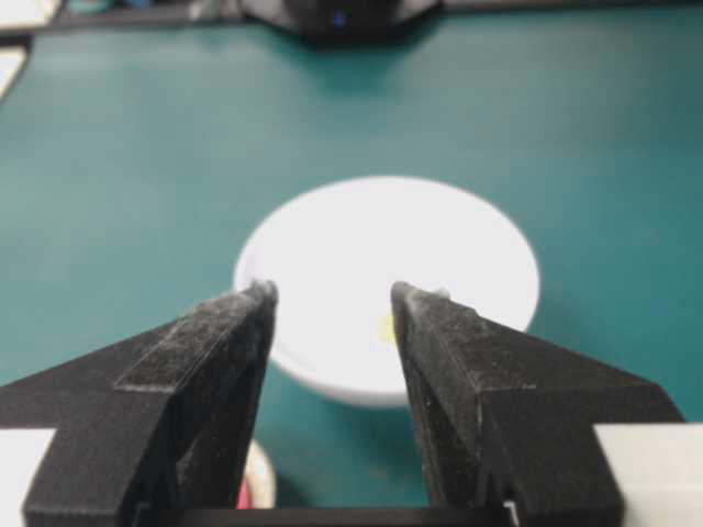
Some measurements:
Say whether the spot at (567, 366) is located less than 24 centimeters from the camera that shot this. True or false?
True

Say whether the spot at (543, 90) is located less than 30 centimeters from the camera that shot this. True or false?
False

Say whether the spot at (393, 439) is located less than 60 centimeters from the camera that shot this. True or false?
True

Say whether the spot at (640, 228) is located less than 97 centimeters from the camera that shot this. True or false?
True

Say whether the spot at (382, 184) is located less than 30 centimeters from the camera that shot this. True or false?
False

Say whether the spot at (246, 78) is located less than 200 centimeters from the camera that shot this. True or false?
True

